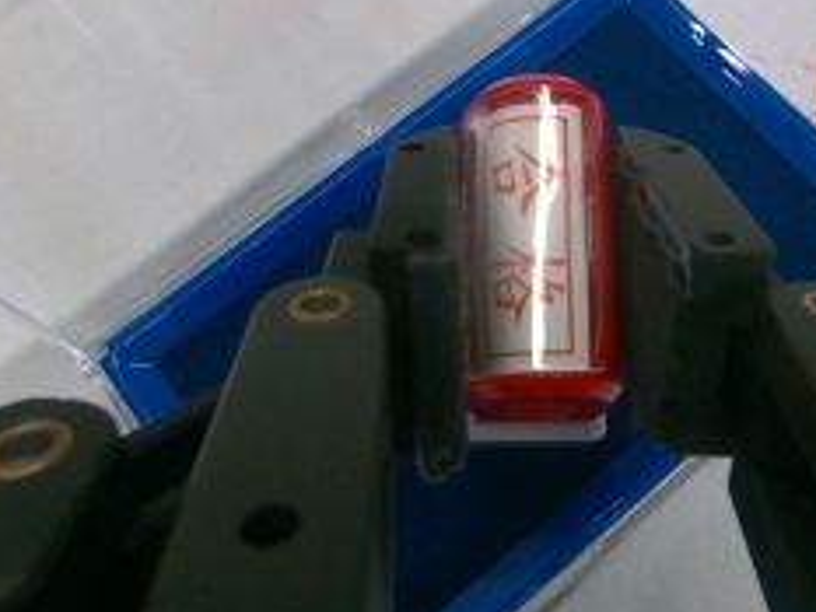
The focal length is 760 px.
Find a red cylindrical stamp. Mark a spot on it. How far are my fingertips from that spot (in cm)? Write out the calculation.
Where the fingertips would meet: at (517, 233), depth ≈ 10.8 cm
Red cylindrical stamp: at (537, 145), depth ≈ 10.4 cm
Ahead = object depth - fingertip depth = 10.4 - 10.8 = -0.4 cm
Right of the fingertips ≈ 0.3 cm
Down from the fingertips ≈ -1.2 cm
Distance = sqrt(ahead^2 + right^2 + down^2) = sqrt((-0.4)^2 + 0.3^2 + (-1.2)^2) = 1.3 cm
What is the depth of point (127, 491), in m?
0.067
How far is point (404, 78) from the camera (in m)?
0.171
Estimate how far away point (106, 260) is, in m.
0.161
